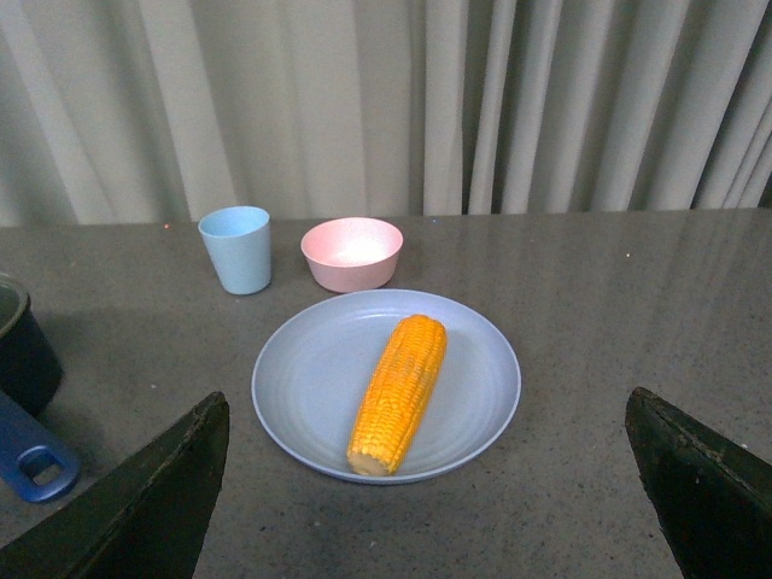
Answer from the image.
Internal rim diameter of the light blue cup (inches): 2.7
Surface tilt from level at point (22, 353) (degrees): 86
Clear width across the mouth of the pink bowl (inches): 4.2
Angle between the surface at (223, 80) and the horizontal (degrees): 88
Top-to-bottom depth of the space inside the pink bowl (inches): 1.5
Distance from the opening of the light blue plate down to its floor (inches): 0.9
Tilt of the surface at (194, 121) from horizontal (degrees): 86
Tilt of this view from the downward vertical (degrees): 57
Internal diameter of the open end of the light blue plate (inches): 8.3
